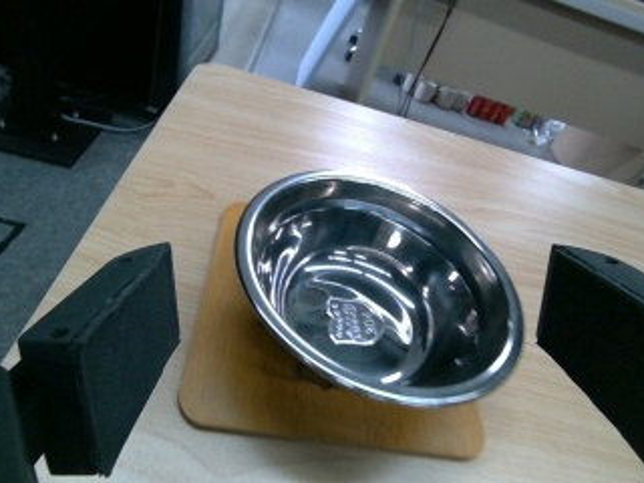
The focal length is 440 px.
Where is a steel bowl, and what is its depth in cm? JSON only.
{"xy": [377, 284], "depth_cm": 24.6}
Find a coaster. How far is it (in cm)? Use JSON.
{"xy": [250, 393], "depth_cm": 18.8}
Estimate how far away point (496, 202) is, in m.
0.375
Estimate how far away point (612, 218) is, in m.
0.419
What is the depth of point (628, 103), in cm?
158.3
